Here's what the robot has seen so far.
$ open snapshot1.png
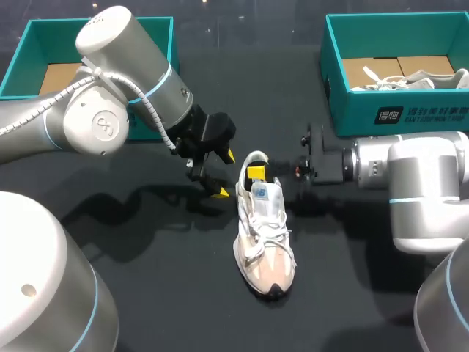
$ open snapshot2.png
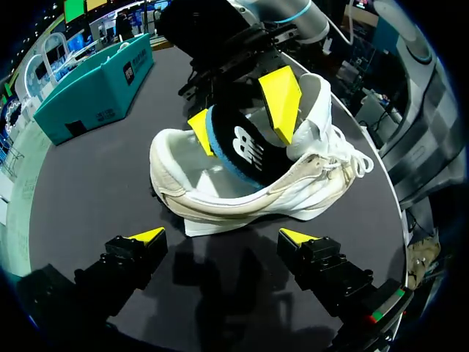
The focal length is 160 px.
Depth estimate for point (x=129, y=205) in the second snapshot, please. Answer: 7.3 inches
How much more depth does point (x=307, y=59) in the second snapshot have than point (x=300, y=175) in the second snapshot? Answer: 68.8 inches
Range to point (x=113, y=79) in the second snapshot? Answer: 7.8 inches
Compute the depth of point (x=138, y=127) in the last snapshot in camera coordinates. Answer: 10.1 inches
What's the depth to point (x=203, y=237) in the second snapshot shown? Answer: 6.9 inches
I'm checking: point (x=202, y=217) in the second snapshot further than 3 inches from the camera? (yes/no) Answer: yes
